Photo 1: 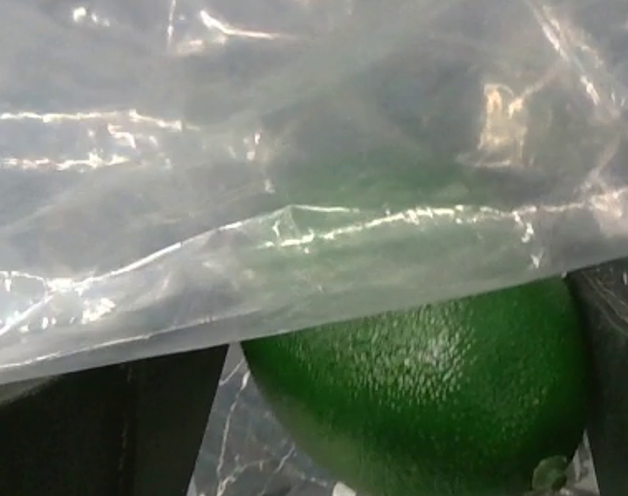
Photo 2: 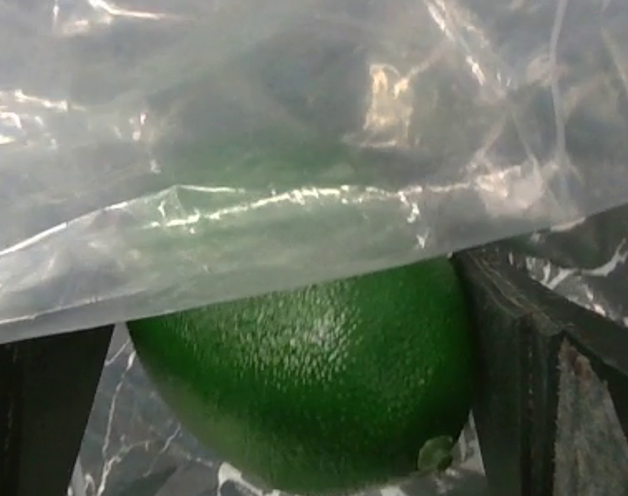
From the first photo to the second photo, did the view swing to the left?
no
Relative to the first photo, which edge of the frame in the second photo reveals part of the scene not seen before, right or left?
right
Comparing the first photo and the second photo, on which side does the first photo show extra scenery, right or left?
left
